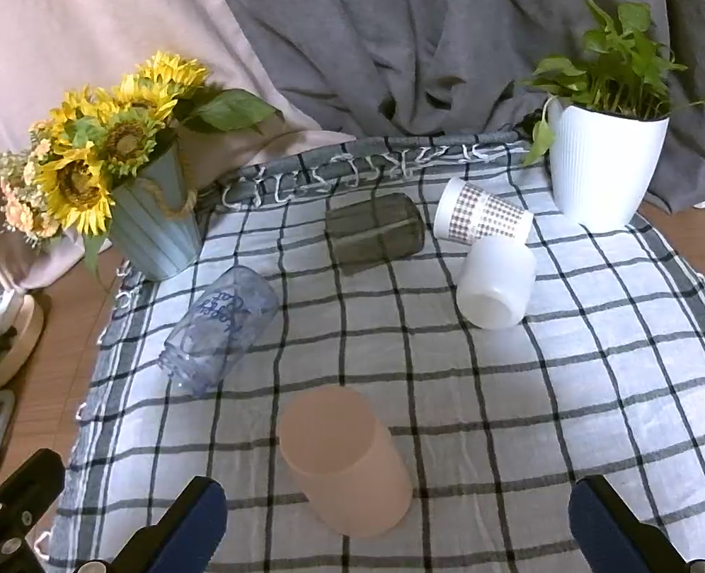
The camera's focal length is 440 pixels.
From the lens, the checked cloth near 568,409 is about 30.8 cm away.
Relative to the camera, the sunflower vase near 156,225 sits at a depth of 48.7 cm.
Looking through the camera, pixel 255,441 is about 34.8 cm away.
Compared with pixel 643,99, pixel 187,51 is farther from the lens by 9.7 cm.
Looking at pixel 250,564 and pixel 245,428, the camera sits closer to pixel 250,564.
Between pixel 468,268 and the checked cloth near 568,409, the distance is 14.9 cm.
